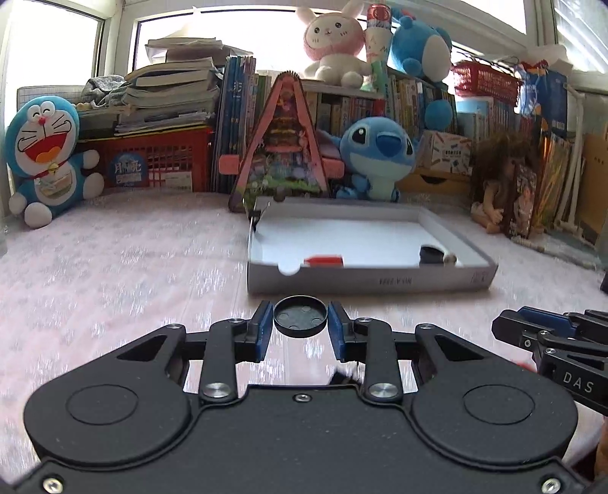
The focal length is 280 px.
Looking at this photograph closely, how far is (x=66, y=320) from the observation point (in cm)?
18.8

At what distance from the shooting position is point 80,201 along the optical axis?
0.460m

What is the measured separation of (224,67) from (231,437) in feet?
2.059

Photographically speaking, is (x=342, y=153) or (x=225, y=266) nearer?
(x=225, y=266)

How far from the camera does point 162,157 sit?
1.724 ft

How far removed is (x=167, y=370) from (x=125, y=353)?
0.018m

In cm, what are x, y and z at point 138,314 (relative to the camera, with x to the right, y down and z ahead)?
(-14.8, 6.8, 21.9)

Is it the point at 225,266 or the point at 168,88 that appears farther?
the point at 168,88

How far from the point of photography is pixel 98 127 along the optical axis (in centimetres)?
45.0

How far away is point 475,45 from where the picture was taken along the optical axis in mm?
625

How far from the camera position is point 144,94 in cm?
45.4

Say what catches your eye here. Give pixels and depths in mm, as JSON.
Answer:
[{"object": "shallow black lid", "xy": [300, 317], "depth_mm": 161}, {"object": "white cardboard tray", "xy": [380, 283], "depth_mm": 279}, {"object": "table", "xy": [114, 273], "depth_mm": 270}]

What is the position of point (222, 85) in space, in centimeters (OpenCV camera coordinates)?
(-16.1, -31.2, 49.9)

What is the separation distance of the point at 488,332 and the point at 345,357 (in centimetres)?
22.4

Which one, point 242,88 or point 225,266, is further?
point 242,88

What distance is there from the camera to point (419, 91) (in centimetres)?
59.8

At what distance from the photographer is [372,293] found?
11.18 inches

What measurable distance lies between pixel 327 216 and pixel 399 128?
21.8 cm
